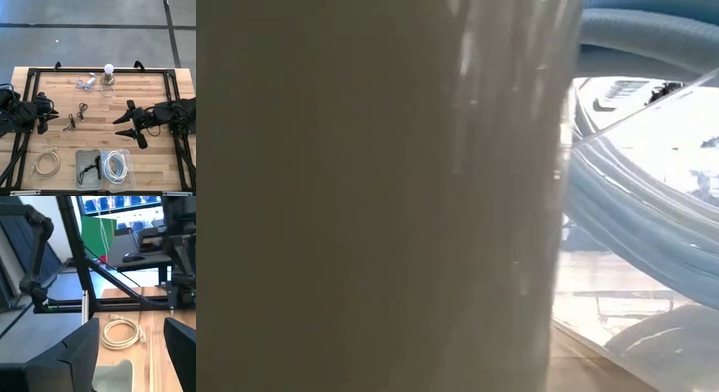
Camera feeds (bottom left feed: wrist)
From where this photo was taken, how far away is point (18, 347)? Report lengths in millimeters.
Approximately 1963 mm.
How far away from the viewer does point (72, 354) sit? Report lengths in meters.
Approximately 0.064 m.
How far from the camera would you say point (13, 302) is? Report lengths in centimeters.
Approximately 276.2 cm.
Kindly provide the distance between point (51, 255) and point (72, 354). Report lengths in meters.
Approximately 3.468 m.
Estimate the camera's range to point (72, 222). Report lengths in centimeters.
Approximately 57.5 cm.
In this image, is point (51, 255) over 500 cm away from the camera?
No.
